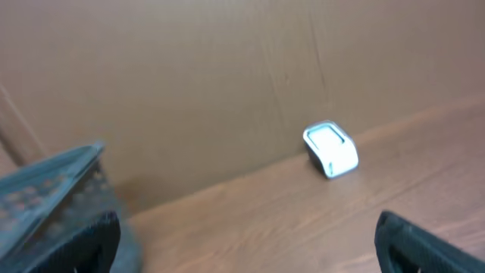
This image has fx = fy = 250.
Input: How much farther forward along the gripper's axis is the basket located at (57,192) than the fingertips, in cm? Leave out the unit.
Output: 17.7
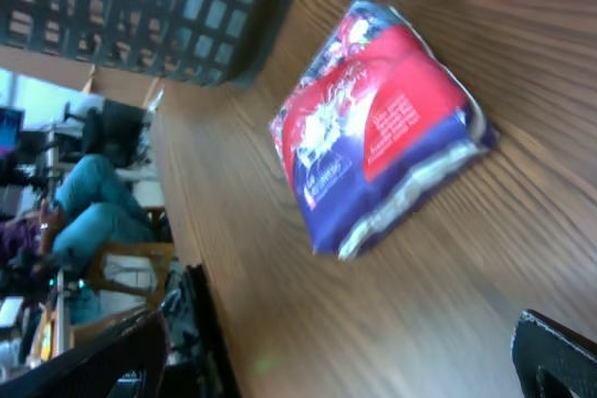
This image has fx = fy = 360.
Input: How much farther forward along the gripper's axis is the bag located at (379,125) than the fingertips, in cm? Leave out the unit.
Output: 12.1
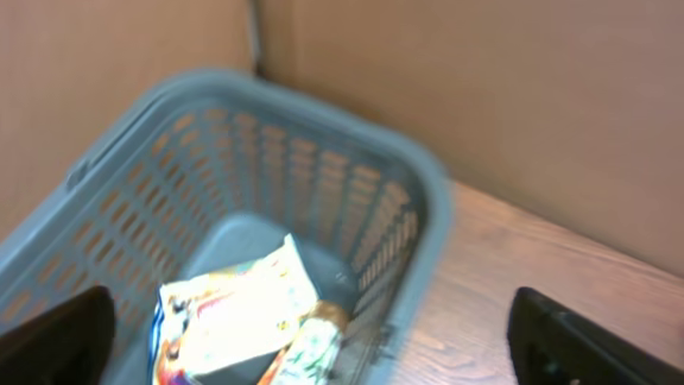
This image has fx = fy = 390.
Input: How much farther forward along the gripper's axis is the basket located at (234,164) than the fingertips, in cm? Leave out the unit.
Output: 36.3
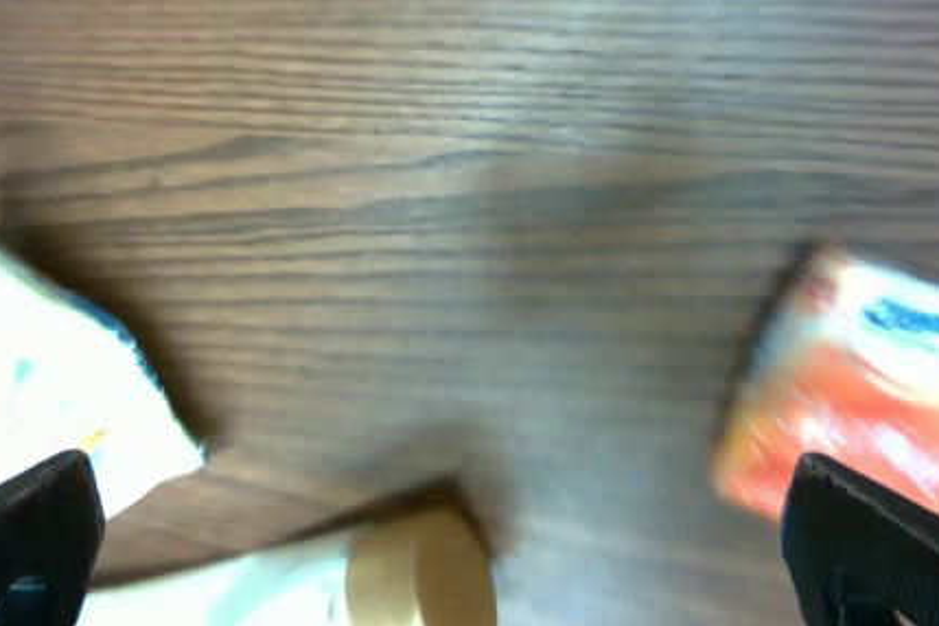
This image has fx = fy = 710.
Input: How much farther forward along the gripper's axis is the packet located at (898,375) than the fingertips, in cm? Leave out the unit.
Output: 7.8
